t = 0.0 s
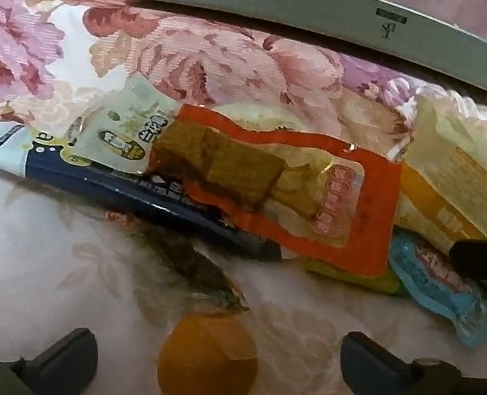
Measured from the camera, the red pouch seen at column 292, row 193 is 228 millimetres away.
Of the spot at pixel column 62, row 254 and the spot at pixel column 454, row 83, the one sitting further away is the spot at pixel column 454, row 83.
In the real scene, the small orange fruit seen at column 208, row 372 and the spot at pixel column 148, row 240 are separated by 83 millimetres, point to point.
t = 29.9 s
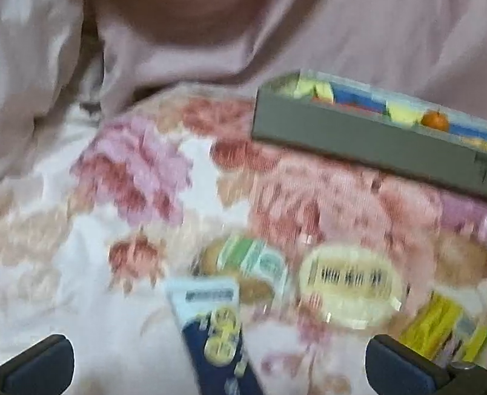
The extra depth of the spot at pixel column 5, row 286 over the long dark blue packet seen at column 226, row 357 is 41 millimetres.
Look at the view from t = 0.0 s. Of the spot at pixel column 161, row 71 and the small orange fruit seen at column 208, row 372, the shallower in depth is the small orange fruit seen at column 208, row 372.
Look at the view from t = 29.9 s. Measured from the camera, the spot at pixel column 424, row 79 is 584 millimetres away.
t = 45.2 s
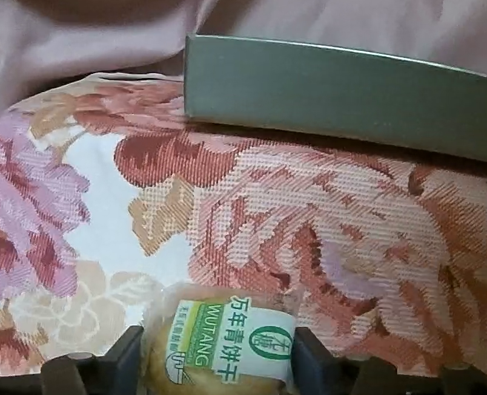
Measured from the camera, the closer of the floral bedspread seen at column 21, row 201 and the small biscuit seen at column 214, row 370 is the small biscuit.
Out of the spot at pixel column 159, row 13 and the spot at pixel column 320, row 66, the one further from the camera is the spot at pixel column 159, row 13.
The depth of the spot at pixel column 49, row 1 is 300 millimetres.
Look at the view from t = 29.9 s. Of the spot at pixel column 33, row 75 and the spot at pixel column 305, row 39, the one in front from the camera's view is the spot at pixel column 33, row 75.
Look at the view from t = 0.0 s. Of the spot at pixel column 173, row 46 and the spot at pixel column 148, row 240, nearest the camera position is the spot at pixel column 148, row 240.
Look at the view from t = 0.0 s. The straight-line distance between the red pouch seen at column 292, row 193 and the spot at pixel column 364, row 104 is 122 millimetres.
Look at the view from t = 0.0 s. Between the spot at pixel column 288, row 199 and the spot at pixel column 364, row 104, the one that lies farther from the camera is the spot at pixel column 364, row 104.
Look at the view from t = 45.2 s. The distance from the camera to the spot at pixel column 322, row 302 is 180 millimetres.
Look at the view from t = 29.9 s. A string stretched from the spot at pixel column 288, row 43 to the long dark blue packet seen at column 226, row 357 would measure 477 millimetres.
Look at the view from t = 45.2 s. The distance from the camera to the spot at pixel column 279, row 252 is 185 millimetres.
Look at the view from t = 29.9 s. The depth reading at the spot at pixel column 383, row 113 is 547 millimetres.
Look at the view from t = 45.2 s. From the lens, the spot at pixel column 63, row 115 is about 215 millimetres away.
